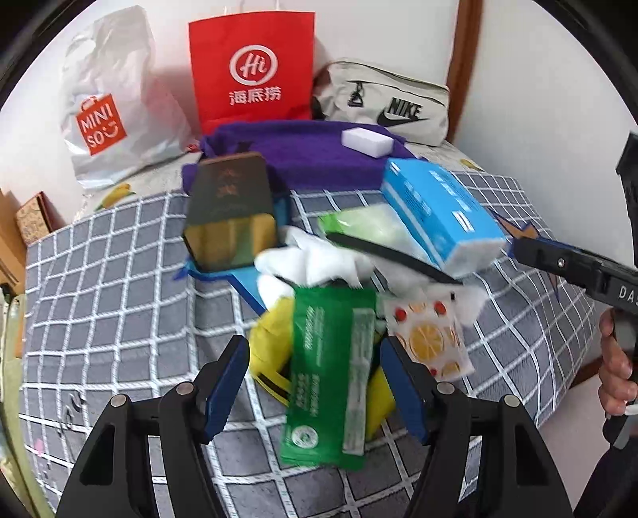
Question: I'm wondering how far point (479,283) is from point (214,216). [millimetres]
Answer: 275 millimetres

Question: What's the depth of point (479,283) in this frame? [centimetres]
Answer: 23.0 centimetres

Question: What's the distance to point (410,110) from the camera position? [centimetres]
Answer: 41.9 centimetres

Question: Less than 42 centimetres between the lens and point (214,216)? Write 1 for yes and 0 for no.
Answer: 1

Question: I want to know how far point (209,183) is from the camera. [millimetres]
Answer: 207 millimetres

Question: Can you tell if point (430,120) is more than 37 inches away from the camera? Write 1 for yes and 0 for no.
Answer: 0

